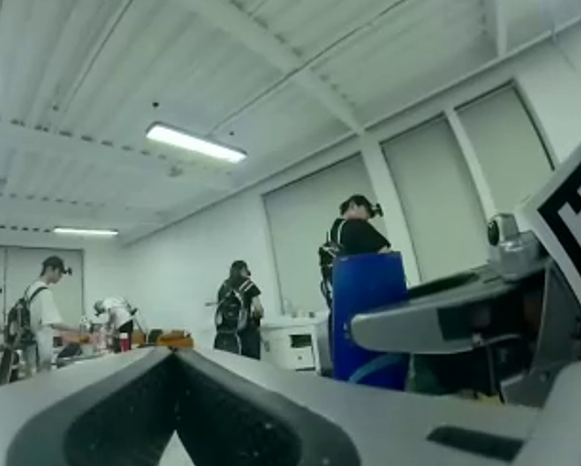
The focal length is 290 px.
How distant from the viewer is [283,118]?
324.6 centimetres

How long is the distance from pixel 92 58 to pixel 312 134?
2.829m

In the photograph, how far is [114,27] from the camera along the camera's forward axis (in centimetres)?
138.2

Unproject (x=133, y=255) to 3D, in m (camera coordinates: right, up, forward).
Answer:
(-3.290, -0.553, 5.529)

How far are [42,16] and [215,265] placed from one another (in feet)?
14.062

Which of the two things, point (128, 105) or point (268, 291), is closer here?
point (128, 105)

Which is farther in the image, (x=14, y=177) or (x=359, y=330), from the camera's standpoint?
(x=14, y=177)

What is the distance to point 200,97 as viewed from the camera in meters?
2.444

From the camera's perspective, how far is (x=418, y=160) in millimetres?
3485

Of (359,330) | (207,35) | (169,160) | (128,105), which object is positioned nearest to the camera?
(359,330)

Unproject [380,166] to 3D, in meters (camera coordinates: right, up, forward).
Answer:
(1.116, 0.779, 3.629)

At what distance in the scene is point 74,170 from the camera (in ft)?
9.383

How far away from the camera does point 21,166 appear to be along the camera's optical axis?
2353 mm

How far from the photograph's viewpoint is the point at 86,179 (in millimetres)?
3180

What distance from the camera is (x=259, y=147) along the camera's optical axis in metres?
3.759

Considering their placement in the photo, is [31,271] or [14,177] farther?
[31,271]

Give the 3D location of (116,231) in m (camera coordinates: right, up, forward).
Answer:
(-3.194, -0.008, 4.693)

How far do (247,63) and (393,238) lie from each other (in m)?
2.493

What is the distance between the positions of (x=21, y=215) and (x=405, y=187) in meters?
5.603

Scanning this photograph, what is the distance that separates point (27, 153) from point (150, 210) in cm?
289.5

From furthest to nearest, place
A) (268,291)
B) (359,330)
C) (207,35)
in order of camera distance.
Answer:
(268,291) → (207,35) → (359,330)

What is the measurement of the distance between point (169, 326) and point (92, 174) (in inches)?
137.69

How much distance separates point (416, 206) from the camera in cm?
349.0
